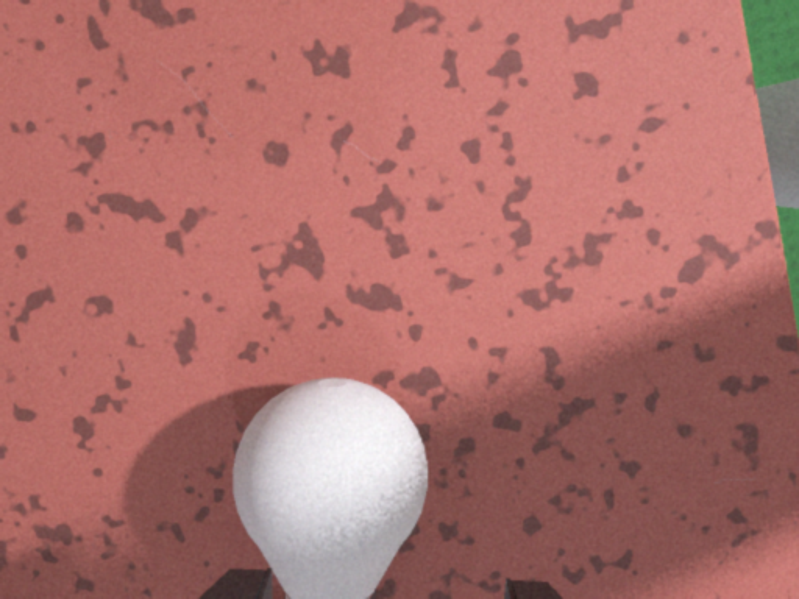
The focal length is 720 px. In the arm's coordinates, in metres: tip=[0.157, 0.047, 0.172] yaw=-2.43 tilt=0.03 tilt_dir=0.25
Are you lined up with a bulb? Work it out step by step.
Bulb: at (330, 485)
Going straight down, the gripper lands at: (406, 383)
Error right in the image ≈ -0.016 m
Error up in the image ≈ -0.010 m
Image right, in the arm's axes = (cos(yaw), sin(yaw)) = (cos(-2.43), sin(-2.43)) = (-0.757, -0.653)
Image up, in the arm's axes = (-sin(yaw), cos(yaw)) = (0.653, -0.757)
Move = error right × image right + error up × image up = -0.016 × (-0.757, -0.653) + (-0.010) × (0.653, -0.757) = (0.006, 0.018) m
New position = tip + move = (0.157, 0.047) + (0.006, 0.018) = (0.163, 0.065) m
Distance to move = √(0.006² + 0.018²) = 0.019 m
Lined up (within 0.02 m)? 0.019 < 0.02, so yes
